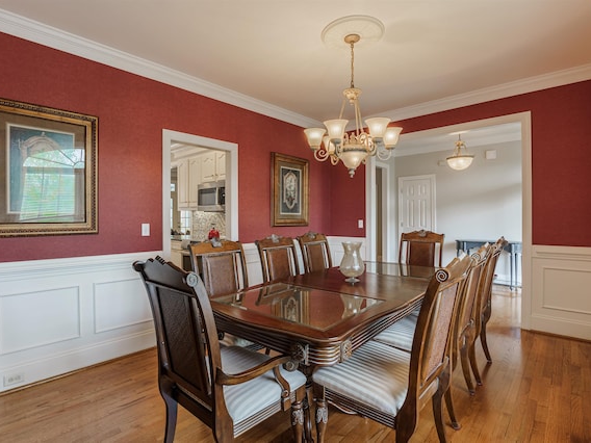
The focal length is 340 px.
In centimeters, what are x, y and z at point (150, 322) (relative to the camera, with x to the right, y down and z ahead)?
(-136, 95, 315)

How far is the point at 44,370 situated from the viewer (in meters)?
2.50

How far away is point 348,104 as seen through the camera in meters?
4.22

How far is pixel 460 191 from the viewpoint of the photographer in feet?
20.5

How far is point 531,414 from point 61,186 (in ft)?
11.8

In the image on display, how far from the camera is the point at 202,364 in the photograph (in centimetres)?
135

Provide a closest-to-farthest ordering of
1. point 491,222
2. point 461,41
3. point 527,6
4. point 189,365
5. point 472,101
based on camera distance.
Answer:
point 189,365, point 527,6, point 461,41, point 472,101, point 491,222

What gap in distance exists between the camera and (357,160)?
2534mm

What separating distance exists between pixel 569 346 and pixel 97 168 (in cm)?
450

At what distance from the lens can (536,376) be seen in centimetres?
261

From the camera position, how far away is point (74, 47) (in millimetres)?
2652

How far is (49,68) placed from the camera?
100 inches

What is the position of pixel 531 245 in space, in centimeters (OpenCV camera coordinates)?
(249, 26, 366)

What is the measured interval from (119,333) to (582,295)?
4.38 meters

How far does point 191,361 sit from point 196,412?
10.2 inches

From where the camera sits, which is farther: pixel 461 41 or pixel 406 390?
pixel 461 41

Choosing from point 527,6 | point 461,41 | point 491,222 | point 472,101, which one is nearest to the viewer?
point 527,6

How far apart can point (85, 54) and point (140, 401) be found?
268cm

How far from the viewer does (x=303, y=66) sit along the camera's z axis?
315cm

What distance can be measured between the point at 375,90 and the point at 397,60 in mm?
737

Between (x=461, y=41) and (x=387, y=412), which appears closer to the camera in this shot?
(x=387, y=412)

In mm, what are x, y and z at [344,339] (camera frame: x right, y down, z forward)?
(210, 504, 1460)
